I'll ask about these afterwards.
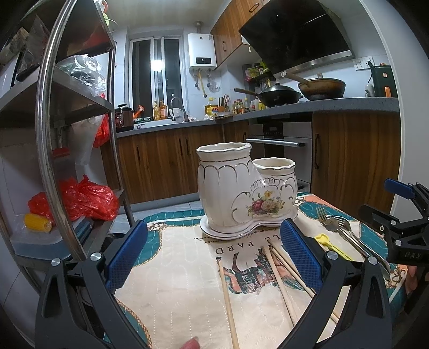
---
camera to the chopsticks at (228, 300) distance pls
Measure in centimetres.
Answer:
Close to 14.8 cm.
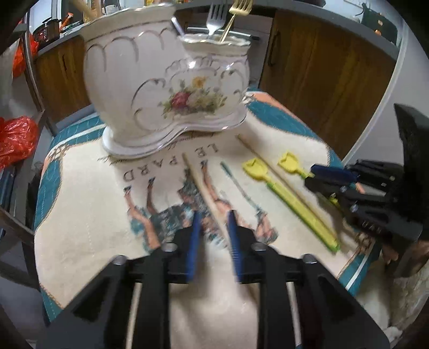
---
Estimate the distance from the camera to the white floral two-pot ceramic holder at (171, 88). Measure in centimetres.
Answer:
12.2 cm or so.
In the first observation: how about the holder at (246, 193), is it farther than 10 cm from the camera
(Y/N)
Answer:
Y.
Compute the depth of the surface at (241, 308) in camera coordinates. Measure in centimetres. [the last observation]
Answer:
The camera is 9.4 cm from the surface at (241, 308).
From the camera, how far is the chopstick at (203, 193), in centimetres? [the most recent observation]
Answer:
Close to 15.4 cm.
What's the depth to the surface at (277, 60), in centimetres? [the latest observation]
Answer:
That's 45.4 cm.
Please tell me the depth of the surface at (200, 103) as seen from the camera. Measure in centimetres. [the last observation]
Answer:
It's about 15.2 cm away.
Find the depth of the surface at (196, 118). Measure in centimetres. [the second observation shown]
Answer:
It's 17.2 cm away.
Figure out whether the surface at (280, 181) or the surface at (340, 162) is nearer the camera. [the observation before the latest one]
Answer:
The surface at (280, 181) is the nearer one.
